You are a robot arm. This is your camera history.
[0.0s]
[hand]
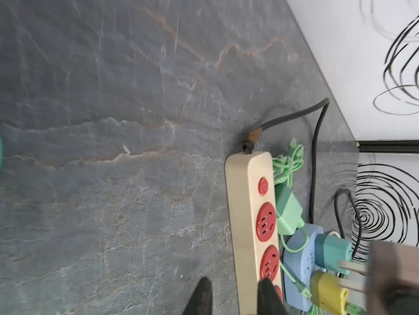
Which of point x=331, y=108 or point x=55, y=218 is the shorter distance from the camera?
Point x=55, y=218.
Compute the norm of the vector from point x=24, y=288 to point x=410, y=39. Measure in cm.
Approx. 55.3 centimeters.
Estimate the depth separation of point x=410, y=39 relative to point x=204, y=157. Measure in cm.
Approx. 14.7 centimeters.
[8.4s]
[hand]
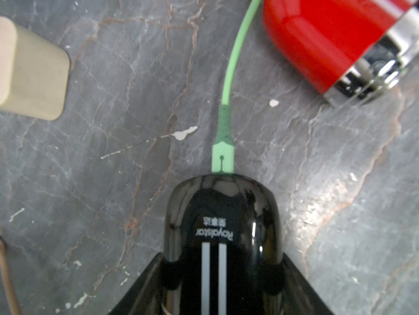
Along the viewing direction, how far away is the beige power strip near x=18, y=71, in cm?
Approx. 10.2 centimeters.
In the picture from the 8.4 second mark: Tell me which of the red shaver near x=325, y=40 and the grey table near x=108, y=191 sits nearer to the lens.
The red shaver.
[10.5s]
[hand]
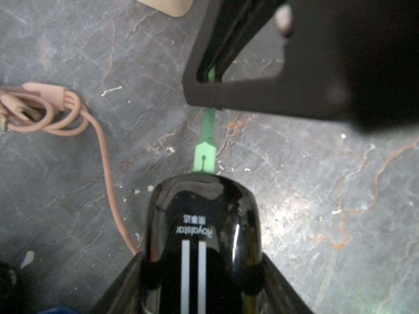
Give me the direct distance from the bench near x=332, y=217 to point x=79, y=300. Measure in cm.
Approx. 17.4 centimeters.
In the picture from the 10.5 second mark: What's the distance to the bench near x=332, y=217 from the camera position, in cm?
Approx. 12.4 centimeters.
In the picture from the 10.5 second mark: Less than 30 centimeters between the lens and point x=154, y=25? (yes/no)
Yes.
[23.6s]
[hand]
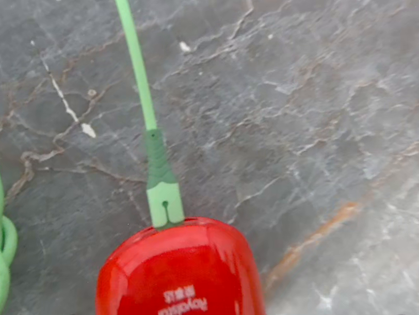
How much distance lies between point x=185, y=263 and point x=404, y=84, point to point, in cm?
Approx. 12.7 centimeters.
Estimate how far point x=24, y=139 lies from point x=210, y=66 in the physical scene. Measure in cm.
Approx. 7.4 centimeters.
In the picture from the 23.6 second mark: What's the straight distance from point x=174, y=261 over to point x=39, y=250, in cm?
Approx. 5.6 centimeters.
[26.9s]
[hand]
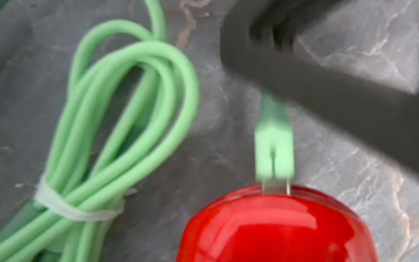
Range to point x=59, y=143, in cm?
Approx. 9.3 centimeters.
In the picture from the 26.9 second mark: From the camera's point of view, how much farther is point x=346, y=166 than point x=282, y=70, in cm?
Approx. 4.6 centimeters.
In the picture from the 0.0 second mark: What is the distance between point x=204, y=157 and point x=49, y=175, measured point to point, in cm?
Approx. 11.3 centimeters.
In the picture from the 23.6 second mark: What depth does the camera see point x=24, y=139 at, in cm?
Approx. 13.3 centimeters.
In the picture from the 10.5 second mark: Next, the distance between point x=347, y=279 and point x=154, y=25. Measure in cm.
Approx. 21.3 centimeters.
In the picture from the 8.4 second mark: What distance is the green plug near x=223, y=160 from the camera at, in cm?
Approx. 8.3 centimeters.
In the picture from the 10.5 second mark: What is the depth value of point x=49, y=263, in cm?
Approx. 10.7 centimeters.
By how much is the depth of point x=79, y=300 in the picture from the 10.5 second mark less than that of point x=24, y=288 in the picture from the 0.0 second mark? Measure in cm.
2.3 centimeters.
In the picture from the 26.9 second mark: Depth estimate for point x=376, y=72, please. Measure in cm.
Approx. 11.0 centimeters.
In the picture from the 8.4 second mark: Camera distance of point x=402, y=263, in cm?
Approx. 8.3 centimeters.
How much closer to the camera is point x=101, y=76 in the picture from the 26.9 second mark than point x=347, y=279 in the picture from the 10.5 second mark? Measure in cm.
3.0 centimeters.
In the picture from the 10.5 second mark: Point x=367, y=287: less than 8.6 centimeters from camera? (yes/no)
No.
